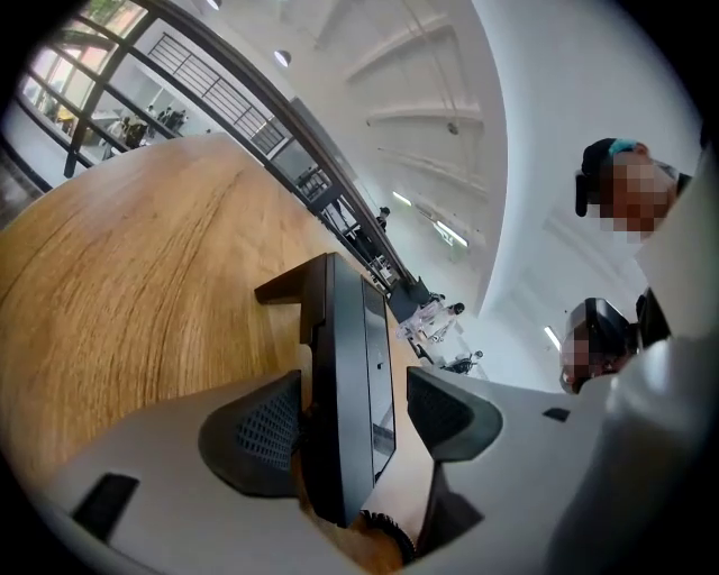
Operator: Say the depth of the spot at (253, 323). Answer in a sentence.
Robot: The spot at (253, 323) sits about 13.6 cm away.
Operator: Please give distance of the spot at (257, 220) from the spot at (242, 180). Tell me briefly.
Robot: Around 13.5 cm, point to point.
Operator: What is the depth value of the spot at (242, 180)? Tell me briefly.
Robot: 27.8 cm or so.
